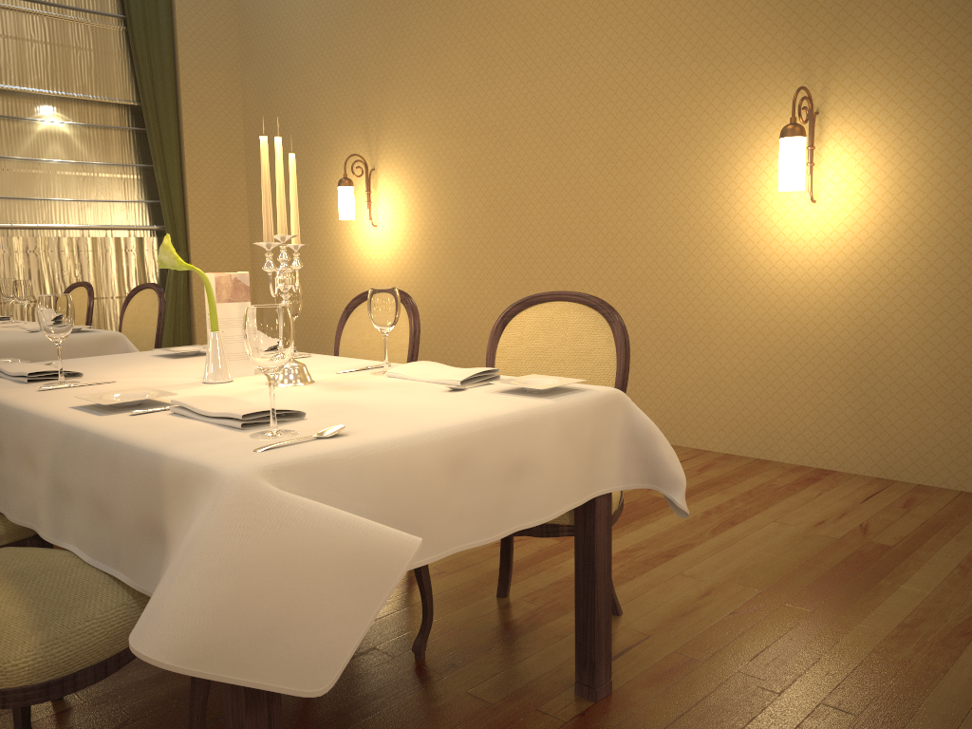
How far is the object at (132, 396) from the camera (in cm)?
181.7
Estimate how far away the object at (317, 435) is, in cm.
142.6
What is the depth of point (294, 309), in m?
2.64
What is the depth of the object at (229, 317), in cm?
224.6
